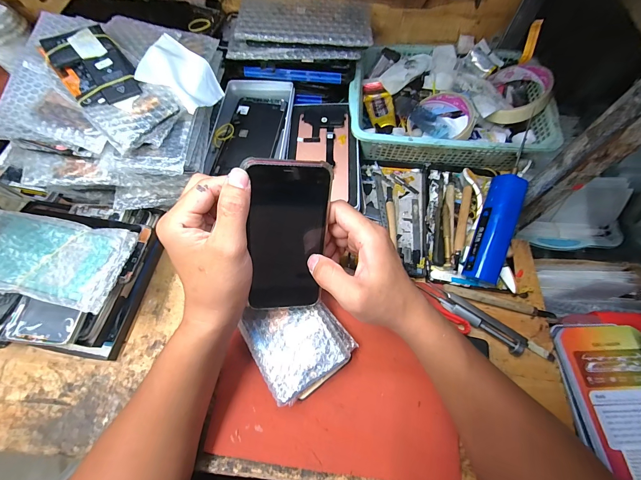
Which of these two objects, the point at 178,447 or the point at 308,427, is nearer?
the point at 178,447

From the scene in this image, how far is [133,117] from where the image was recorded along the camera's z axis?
0.906 feet

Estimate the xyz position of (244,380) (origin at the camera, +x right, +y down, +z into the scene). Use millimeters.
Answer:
(-84, 156, 314)

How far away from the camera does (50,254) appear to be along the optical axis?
0.298 metres

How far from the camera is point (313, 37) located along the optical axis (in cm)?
34.9

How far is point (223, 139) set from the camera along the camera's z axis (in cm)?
38.7

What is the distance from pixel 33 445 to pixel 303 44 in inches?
21.13

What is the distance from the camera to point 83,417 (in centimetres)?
30.2

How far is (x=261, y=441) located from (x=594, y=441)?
1.131 ft

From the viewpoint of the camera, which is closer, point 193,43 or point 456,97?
point 193,43

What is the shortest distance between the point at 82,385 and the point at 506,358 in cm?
47.8

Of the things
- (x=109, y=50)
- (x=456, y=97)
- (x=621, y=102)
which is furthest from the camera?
(x=456, y=97)

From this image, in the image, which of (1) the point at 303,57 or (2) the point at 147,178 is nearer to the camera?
(2) the point at 147,178

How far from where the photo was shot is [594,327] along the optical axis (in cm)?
33.7

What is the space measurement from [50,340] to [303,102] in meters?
0.422

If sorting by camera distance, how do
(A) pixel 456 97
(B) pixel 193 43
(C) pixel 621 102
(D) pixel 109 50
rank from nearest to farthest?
(C) pixel 621 102 < (D) pixel 109 50 < (B) pixel 193 43 < (A) pixel 456 97

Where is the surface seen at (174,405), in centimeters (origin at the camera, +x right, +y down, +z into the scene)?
(-12.1, 13.8, 23.6)

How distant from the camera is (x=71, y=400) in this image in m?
0.311

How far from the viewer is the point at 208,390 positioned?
0.258 meters

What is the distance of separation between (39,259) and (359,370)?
0.357m

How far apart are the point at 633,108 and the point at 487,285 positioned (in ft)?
0.670

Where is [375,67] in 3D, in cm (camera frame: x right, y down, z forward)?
(8.3, -26.3, 43.3)

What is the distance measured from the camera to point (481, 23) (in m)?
0.395
